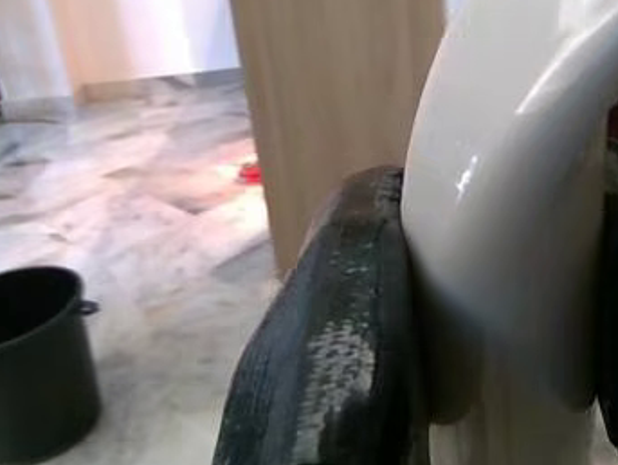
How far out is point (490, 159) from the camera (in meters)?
0.060

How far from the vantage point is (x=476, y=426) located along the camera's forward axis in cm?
7.8

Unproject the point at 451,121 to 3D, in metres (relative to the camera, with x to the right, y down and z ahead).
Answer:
(0.013, -0.010, 0.065)

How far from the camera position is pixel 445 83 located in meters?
0.067

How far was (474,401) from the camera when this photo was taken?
0.076 m

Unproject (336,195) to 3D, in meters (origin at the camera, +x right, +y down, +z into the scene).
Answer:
(0.003, -0.004, 0.076)

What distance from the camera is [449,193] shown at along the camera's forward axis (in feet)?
0.213

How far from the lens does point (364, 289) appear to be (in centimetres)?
6.1

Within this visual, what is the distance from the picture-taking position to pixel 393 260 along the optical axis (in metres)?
0.066

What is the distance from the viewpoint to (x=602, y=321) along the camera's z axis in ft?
0.242

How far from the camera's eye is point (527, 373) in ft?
0.240

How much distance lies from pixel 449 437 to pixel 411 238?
0.024m

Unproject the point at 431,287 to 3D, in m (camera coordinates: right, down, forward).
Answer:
(0.012, 0.005, 0.069)
